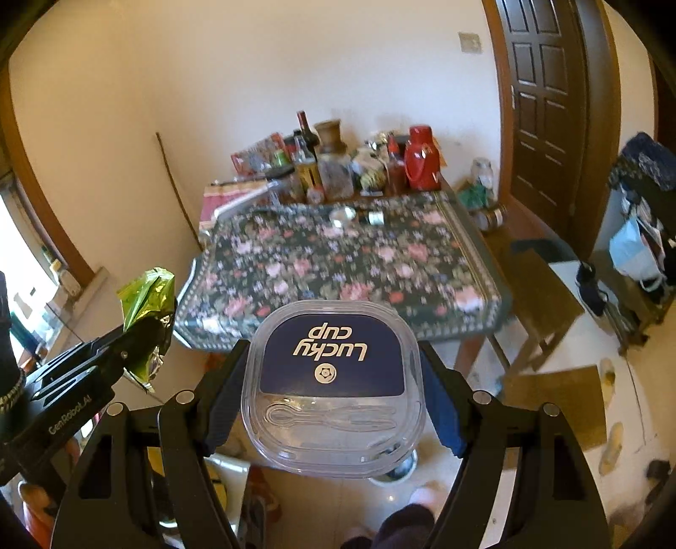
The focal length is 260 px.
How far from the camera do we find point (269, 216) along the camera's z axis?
767mm

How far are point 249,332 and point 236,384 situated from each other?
0.457m

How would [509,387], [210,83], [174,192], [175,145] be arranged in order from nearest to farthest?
[509,387] < [210,83] < [175,145] < [174,192]

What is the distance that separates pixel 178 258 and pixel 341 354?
128.0 centimetres

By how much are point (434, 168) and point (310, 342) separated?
700 mm

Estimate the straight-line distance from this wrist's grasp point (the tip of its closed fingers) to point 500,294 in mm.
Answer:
399

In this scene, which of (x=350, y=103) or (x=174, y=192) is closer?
(x=350, y=103)

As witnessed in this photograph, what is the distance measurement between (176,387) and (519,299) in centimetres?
144.0

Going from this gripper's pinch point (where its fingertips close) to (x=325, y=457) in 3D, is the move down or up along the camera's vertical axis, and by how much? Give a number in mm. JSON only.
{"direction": "down", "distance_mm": 35}

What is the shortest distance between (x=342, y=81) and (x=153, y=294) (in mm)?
995

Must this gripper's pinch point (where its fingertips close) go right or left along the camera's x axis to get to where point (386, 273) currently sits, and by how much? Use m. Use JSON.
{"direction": "right", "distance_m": 0.113}

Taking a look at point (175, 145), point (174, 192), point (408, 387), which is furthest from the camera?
point (174, 192)

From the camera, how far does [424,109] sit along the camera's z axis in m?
0.804

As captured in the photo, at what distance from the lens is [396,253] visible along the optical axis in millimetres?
544

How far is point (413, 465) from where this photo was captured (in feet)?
2.145

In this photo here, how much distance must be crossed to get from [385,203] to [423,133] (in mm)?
233

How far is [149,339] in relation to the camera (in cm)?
13.8

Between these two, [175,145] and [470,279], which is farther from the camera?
[175,145]

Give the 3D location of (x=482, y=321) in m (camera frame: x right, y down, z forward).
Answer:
(0.287, 0.078, 0.423)

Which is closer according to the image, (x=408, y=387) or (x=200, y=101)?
(x=408, y=387)

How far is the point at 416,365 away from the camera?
103 millimetres

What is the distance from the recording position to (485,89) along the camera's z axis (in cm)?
67.8

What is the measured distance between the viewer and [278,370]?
0.107 meters

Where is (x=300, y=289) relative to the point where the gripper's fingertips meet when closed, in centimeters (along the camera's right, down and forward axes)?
(-6.2, -1.7, 41.1)

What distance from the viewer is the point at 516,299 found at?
26.66 inches

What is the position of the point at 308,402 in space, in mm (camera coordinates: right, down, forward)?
(-9, 50, 98)

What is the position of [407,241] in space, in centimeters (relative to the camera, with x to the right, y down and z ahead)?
(17.6, -8.6, 56.3)
